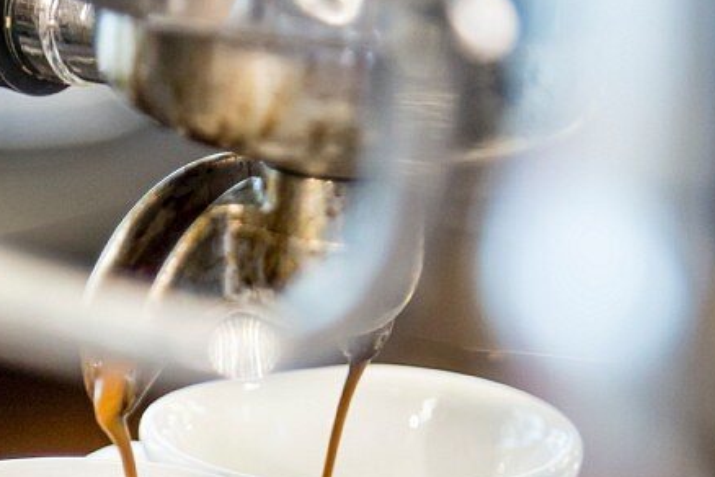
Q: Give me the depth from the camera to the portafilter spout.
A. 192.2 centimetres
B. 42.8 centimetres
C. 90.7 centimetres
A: B
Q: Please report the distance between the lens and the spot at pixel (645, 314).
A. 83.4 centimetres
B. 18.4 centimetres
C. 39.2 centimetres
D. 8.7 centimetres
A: C
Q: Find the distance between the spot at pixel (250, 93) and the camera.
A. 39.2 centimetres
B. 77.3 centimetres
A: A
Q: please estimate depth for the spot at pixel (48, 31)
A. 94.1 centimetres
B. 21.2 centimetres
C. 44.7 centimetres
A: C
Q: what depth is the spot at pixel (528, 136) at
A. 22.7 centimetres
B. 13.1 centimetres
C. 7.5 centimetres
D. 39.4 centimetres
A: D
